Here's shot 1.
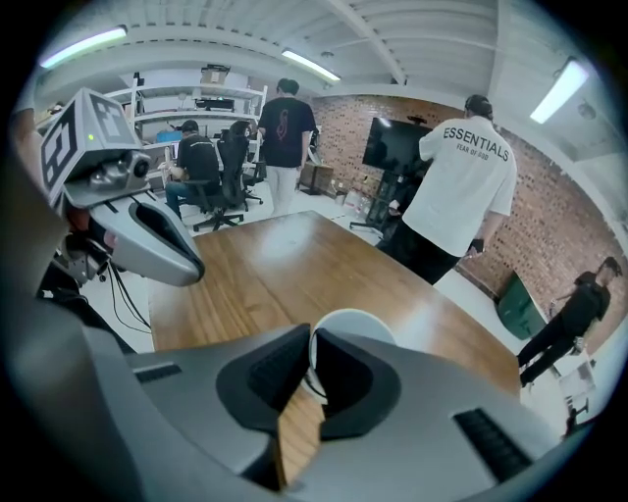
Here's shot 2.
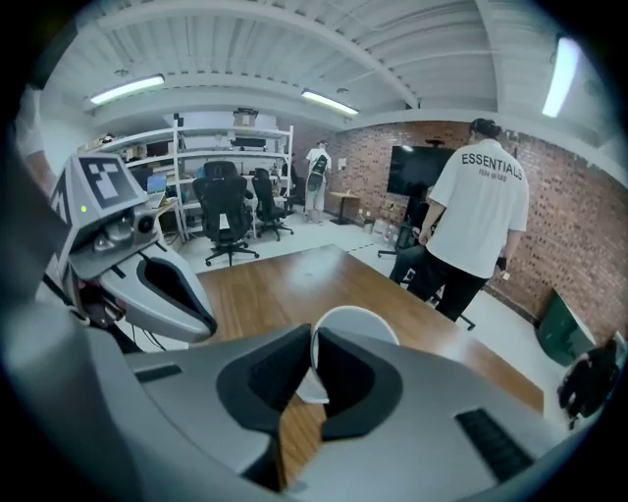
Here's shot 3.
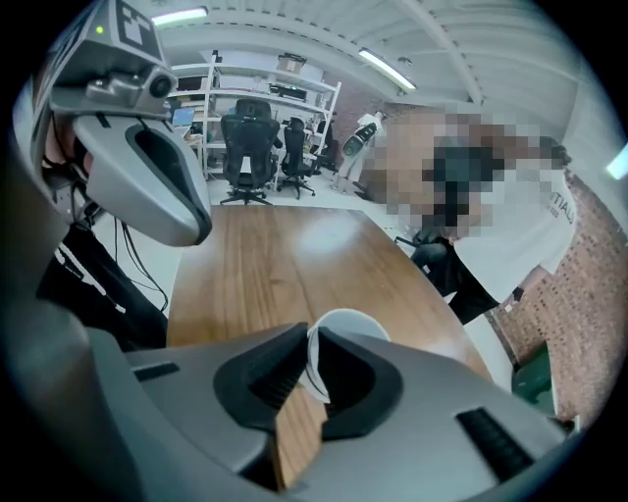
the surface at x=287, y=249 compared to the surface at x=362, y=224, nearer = The surface at x=287, y=249.
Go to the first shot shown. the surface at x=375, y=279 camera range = 361 mm.
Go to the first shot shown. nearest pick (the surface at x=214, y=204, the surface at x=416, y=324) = The surface at x=416, y=324.
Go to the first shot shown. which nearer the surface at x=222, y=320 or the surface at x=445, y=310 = The surface at x=222, y=320.
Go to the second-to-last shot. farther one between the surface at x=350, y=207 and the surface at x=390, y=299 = The surface at x=350, y=207.
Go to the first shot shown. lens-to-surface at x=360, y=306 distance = 288 mm.
